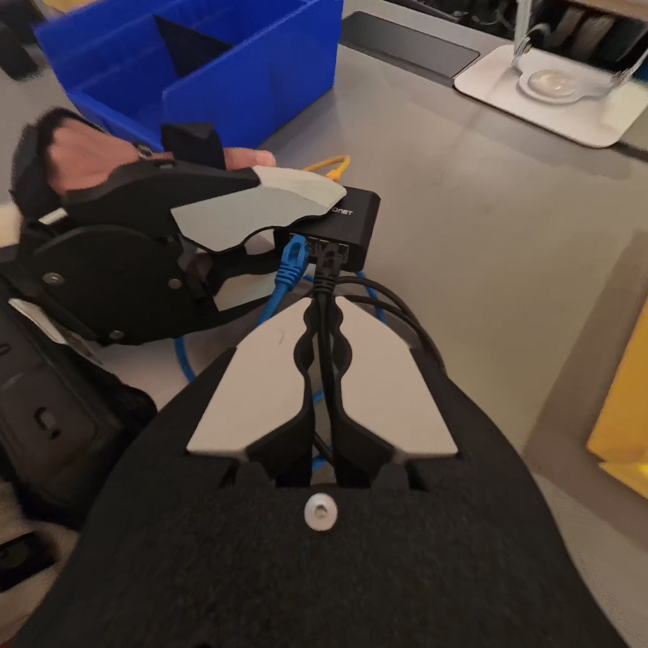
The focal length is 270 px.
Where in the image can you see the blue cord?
(289,269)

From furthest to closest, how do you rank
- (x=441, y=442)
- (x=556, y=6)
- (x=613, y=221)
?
(x=556, y=6) > (x=613, y=221) > (x=441, y=442)

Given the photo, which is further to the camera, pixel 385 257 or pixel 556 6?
pixel 556 6

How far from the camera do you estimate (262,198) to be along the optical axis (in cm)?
12.7

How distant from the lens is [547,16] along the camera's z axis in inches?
52.29

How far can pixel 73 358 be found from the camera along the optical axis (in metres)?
0.09

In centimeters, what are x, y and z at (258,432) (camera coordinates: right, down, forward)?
(-1.6, 2.7, 6.7)

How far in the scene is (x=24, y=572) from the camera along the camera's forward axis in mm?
181

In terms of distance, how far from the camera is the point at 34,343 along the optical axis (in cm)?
8.9

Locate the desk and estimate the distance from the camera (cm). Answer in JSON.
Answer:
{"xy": [490, 245], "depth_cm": 28.2}

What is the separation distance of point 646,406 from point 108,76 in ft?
2.05

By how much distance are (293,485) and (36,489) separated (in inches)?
6.08

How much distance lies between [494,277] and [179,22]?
1.734 feet

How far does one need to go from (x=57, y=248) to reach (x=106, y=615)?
0.381 ft

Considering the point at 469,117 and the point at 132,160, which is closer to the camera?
the point at 132,160

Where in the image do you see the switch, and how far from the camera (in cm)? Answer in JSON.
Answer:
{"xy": [354, 217], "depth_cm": 15.1}

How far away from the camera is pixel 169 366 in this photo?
0.24 meters

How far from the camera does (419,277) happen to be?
26.9 cm

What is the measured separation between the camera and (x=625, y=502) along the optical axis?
0.610ft

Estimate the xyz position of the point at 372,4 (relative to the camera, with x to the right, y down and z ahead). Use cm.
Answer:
(9.3, -61.4, 52.2)

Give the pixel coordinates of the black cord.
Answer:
(324, 354)
